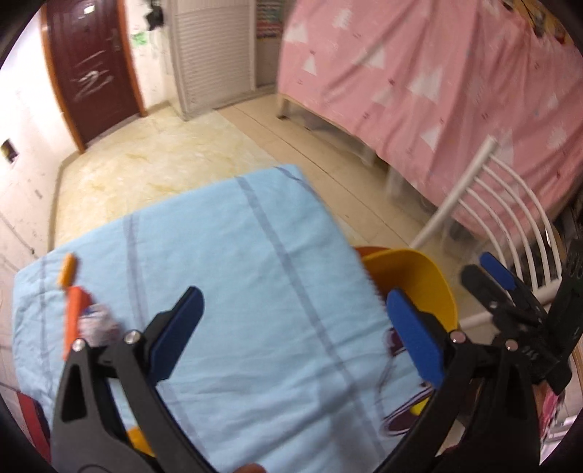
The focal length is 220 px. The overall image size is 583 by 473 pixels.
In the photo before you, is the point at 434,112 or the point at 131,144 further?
the point at 131,144

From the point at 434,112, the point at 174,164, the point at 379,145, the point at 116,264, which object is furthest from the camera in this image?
the point at 174,164

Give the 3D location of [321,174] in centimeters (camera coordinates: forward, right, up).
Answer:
(142.7, 17.4, 36.0)

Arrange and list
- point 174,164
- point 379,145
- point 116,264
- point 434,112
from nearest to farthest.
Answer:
1. point 116,264
2. point 434,112
3. point 379,145
4. point 174,164

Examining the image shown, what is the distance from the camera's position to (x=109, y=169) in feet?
4.472

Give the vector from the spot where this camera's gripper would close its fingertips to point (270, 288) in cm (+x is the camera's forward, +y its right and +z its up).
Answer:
(8.5, -2.4, -2.3)

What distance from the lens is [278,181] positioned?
29.4 centimetres

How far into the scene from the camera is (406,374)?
0.170m

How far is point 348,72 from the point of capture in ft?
3.604

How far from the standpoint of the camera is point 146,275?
0.677ft

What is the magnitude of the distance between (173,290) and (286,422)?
0.169 m

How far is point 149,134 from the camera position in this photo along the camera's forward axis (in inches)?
64.12

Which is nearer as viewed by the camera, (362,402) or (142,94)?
(362,402)

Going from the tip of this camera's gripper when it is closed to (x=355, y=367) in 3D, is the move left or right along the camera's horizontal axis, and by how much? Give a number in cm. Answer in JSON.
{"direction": "right", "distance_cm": 5.5}

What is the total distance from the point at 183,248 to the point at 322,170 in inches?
52.04

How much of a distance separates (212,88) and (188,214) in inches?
79.70

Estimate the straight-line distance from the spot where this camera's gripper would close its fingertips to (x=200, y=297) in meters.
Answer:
0.055

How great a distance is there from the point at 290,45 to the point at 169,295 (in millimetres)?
1736

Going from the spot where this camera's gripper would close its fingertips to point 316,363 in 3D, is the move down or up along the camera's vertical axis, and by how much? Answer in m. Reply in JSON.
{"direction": "down", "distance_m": 0.085}

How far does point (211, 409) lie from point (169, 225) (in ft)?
0.690

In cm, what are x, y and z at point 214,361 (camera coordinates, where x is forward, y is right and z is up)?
(16.9, -7.4, -11.9)

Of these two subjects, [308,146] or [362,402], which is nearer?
[362,402]

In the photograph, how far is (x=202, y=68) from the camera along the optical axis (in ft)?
4.771

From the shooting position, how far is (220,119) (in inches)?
68.94

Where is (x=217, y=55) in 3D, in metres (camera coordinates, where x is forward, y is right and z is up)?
(1.436, -0.676, 1.524)

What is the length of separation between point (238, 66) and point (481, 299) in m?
2.305

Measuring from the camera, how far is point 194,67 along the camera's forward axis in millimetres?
1384
